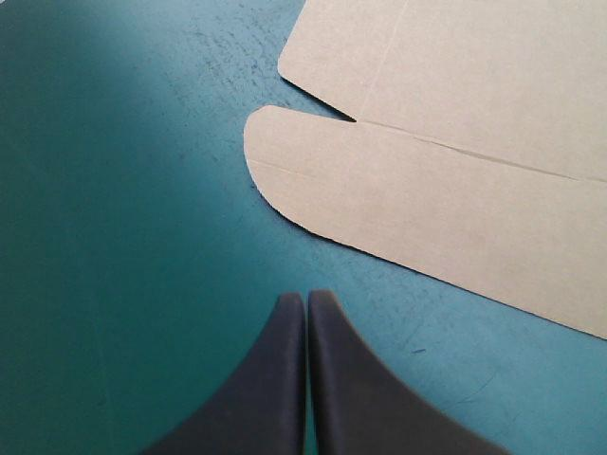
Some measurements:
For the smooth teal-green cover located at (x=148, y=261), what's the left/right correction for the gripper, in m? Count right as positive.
-0.124
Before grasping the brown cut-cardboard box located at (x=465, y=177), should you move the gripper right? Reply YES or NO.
YES.
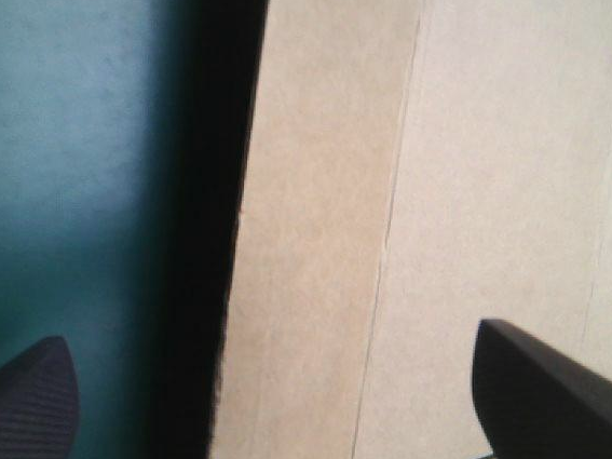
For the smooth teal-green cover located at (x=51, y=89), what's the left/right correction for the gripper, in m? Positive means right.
-0.060
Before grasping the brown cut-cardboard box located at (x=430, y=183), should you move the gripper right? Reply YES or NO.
YES.
